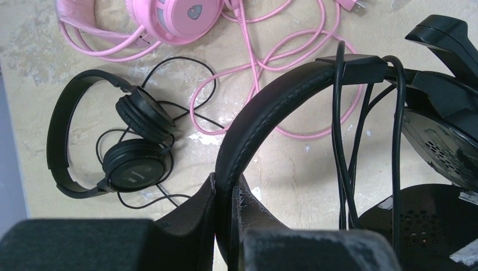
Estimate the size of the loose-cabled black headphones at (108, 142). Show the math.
Physical size ~ 14.0 cm
Opposite edges: (97, 195), (122, 79)
Apparent size = sqrt((122 - 97)**2 + (195 - 79)**2) = 119 px
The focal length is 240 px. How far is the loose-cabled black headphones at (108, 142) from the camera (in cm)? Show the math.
Depth = focal length * physical size / apparent size = 240 * 14.0 / 119 = 28.2 cm
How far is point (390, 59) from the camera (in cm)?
10.9
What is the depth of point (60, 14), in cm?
28.0
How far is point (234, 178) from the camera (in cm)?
11.2
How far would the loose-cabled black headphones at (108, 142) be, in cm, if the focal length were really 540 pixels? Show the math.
Depth = focal length * physical size / apparent size = 540 * 14.0 / 119 = 63.5 cm
